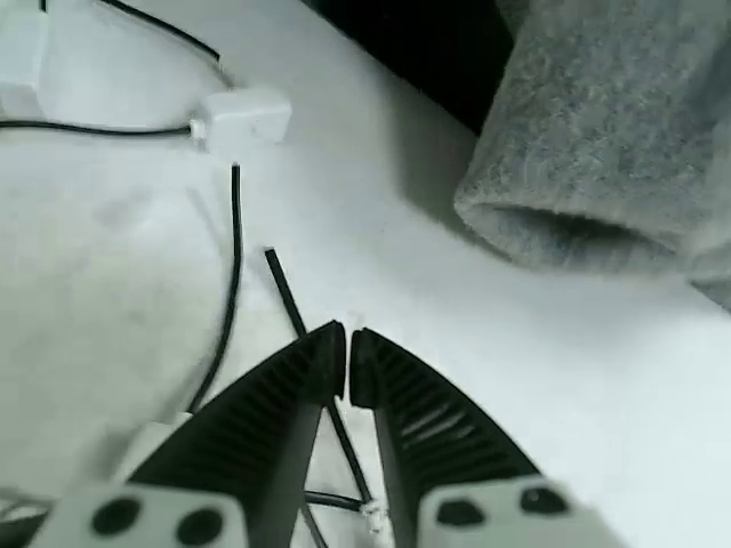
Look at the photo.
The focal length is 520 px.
distance camera to the spot at (x=265, y=387) - 0.104m.
range the spot at (x=265, y=387) to the spot at (x=143, y=49) - 0.252m.
camera depth of the spot at (x=143, y=49) - 0.286m.
the spot at (x=449, y=224) camera range - 0.308m.
